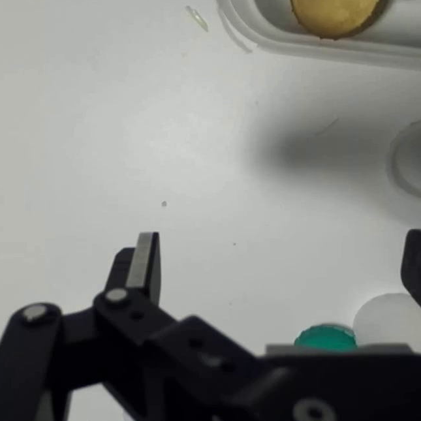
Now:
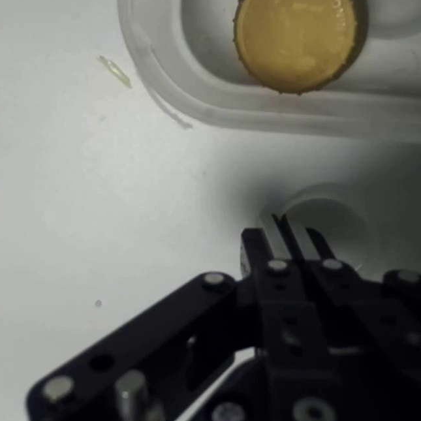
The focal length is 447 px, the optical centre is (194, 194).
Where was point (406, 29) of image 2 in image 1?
out of view
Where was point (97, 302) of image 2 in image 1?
[163, 202]
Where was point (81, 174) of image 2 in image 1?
[163, 98]
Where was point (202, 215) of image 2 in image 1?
[252, 136]
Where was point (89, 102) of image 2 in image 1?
[175, 41]
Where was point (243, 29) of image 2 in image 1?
out of view
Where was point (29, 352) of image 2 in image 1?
[106, 240]
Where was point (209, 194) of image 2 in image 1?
[259, 119]
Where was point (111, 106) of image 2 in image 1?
[191, 45]
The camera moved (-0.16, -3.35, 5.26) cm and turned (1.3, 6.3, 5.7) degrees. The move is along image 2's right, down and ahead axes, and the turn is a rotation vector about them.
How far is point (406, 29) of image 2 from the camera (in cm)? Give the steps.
Match in image 1: out of view, so can't triangulate
Depth ≈ 14.0 cm
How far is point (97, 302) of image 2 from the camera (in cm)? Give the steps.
Match in image 1: (163, 202)
Lens distortion: small
Corrected for the turn = (163, 202) rotated by (-1.3, -6.3, -5.7) degrees = (115, 218)
Shift in y = 218 - 302 = -84 px
Pixels from centre = 218 - 194 = 24 px
Depth = (focal length * move down - pixels from centre * move ahead) / shift = (447 * (-3.35) - 24 * 5.26) / (-84) = (-1497.45 - 126.24) / (-84) = -1623.69 / (-84) = 19.3 cm
